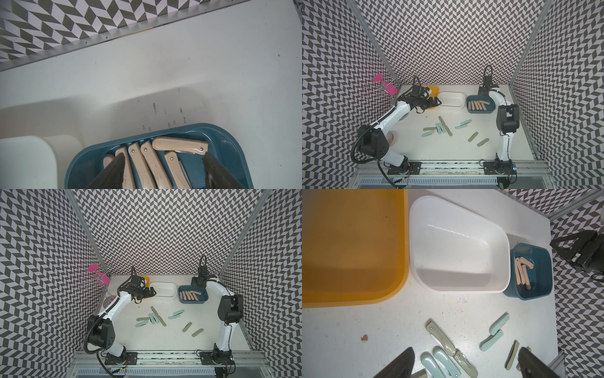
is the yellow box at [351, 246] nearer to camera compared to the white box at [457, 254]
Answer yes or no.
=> Yes
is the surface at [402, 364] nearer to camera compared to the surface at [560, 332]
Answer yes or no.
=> Yes
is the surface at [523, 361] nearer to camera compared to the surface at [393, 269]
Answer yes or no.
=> Yes
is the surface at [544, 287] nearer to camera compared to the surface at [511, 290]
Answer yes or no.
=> No
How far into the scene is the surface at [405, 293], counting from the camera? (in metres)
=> Roughly 0.224 m
